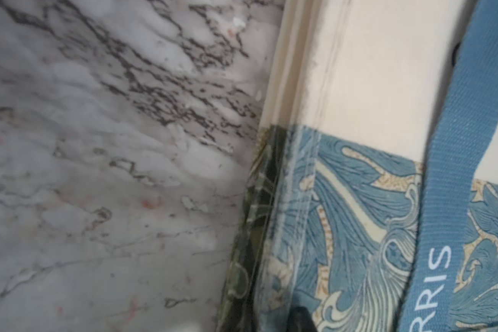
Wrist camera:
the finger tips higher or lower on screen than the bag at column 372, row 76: lower
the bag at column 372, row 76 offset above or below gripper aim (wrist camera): 7.4 cm up
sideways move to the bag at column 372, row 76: 3.9 cm to the right
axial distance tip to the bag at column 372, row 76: 3.7 cm
